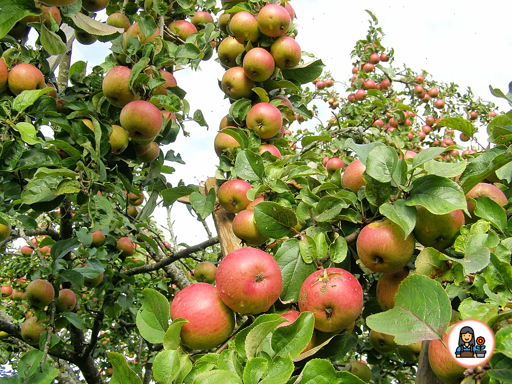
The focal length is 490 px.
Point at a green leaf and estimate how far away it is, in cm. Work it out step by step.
Location: (415, 312)
Edges: (378, 331), (446, 293)
Size in pixels = sqrt((446 - 378)^2 + (331 - 293)^2) = 78 px
Physical size ≈ 7.7 cm
Distance = focal length * physical size / size in pixels = 490 * 7.7 / 78 = 48.4 cm
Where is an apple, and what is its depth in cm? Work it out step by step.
Location: (202, 316)
Edges: (187, 286), (217, 344)
Size in pixels = sqrt((217 - 187)^2 + (344 - 286)^2) = 65 px
Physical size ≈ 7.7 cm
Distance = focal length * physical size / size in pixels = 490 * 7.7 / 65 = 58.0 cm
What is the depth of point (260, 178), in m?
0.756
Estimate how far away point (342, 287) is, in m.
0.558
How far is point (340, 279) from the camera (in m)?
0.567
